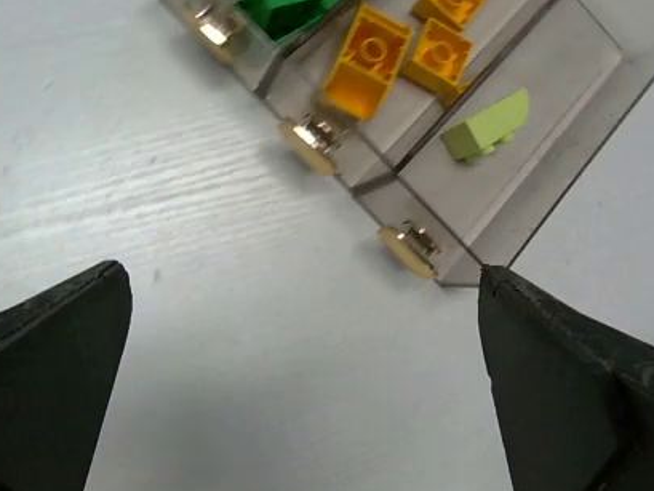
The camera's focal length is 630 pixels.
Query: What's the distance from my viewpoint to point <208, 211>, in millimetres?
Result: approximately 346 millimeters
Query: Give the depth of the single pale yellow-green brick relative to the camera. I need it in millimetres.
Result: approximately 363 millimeters
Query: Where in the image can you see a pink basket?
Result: not visible
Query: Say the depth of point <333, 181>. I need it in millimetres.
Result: approximately 369 millimeters
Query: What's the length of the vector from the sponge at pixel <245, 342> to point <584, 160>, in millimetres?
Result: no sponge in this image
